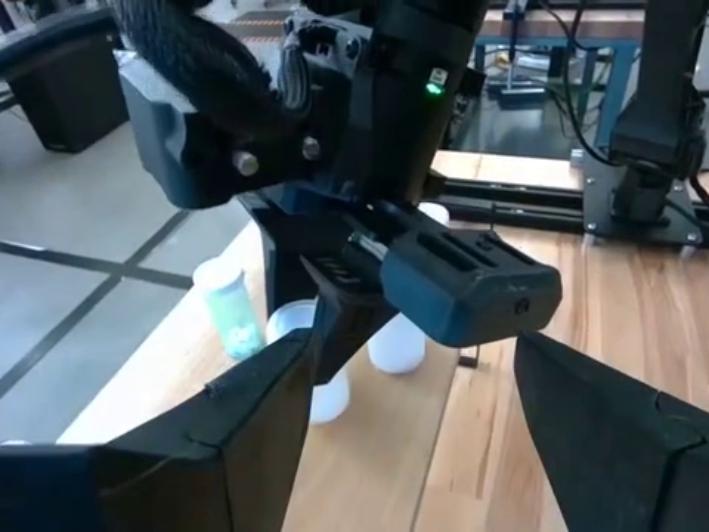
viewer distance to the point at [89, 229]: 2.2 metres.
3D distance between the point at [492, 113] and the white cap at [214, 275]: 2.5 metres.
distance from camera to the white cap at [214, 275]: 0.3 metres.
